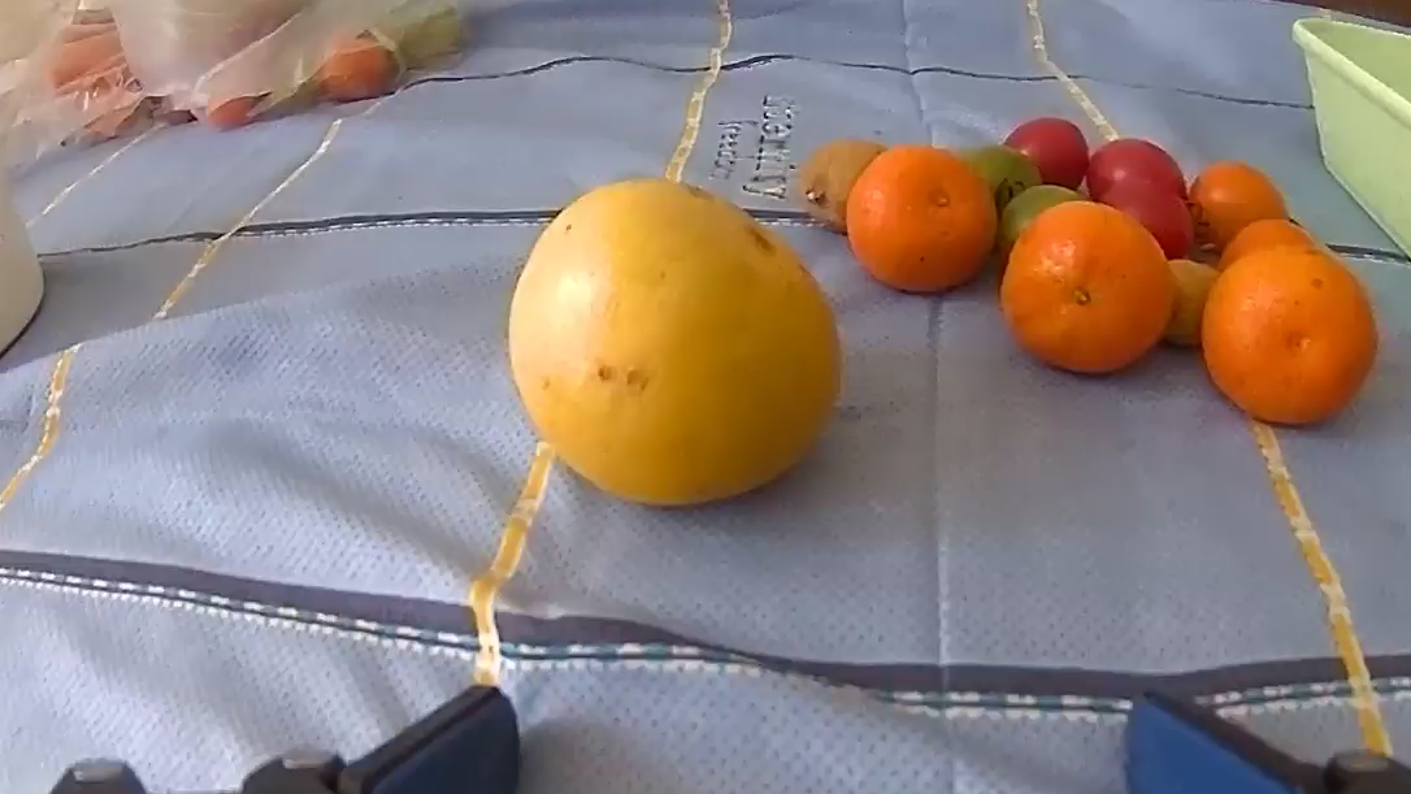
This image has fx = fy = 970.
If the large yellow fruit at pixel <669, 342> and the brown kiwi were towed in a line straight toward the camera, would the brown kiwi be in front?
A: yes B: no
=> B
If an editor dragged the two together until they overlapped, respecting occlusion by depth, which of the brown kiwi or the large yellow fruit at pixel <669, 342> would get covered?
A: the large yellow fruit B: the brown kiwi
=> B
